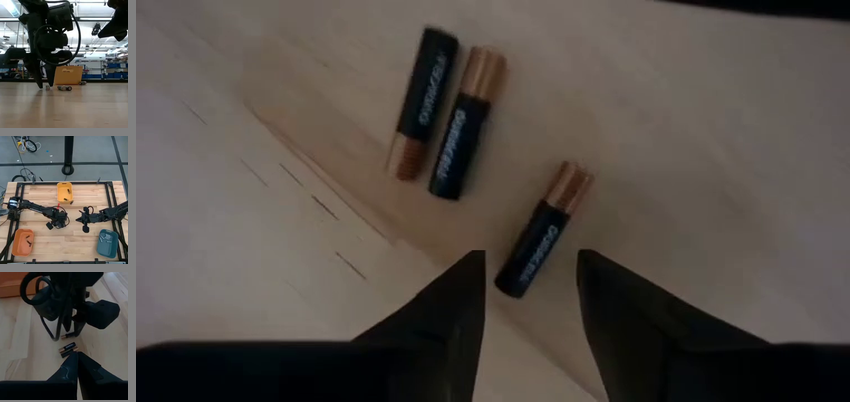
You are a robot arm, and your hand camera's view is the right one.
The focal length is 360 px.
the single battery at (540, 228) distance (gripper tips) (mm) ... 15
